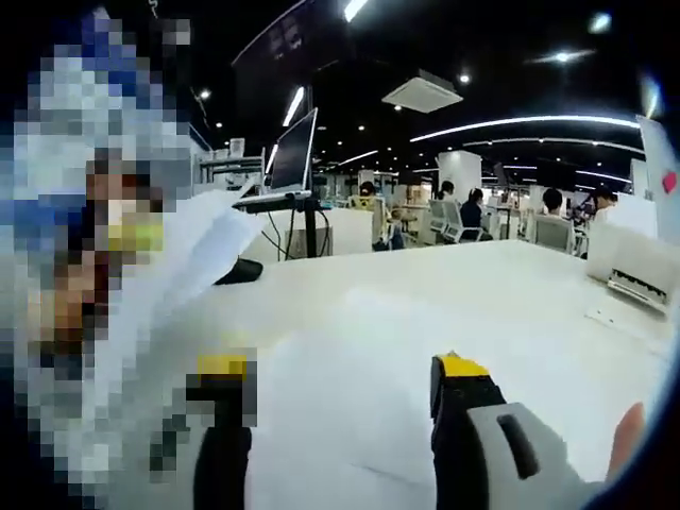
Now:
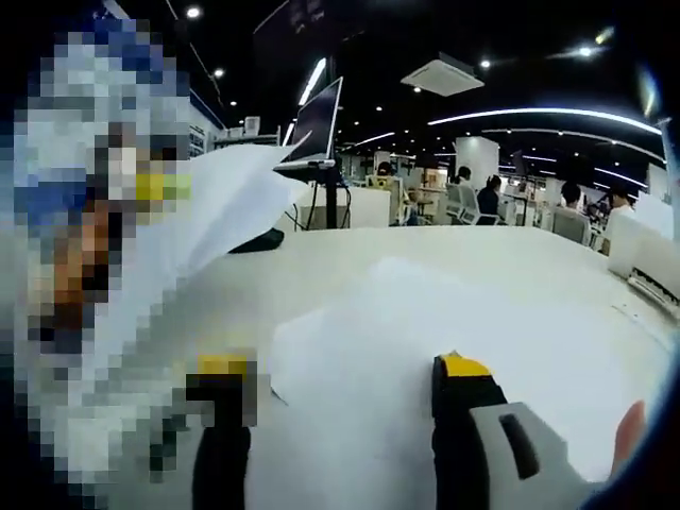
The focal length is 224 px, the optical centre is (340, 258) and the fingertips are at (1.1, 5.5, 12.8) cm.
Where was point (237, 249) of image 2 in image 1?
[220, 281]
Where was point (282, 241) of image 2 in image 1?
[261, 273]
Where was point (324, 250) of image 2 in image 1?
[302, 279]
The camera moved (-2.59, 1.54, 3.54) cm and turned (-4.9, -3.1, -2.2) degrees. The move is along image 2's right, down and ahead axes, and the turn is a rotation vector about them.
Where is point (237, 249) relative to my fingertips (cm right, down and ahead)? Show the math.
Same point in image 1: (220, 281)
Lens distortion: too large to triangulate
Estimated depth ≈ 30.4 cm
Right of the camera ≈ -15.2 cm
Down from the camera ≈ -1.3 cm
Offset = (right, down, depth) - fingertips = (-15.2, -1.3, 30.4) - (1.1, 5.5, 12.8) = (-16.3, -6.8, 17.6) cm
Between the fingers? no
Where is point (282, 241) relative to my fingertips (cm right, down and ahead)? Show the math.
Same point in image 1: (261, 273)
Lens distortion: too large to triangulate
Estimated depth ≈ 33.1 cm
Right of the camera ≈ -8.9 cm
Down from the camera ≈ -2.5 cm
Offset = (right, down, depth) - fingertips = (-8.9, -2.5, 33.1) - (1.1, 5.5, 12.8) = (-10.0, -8.0, 20.3) cm
Between the fingers? no
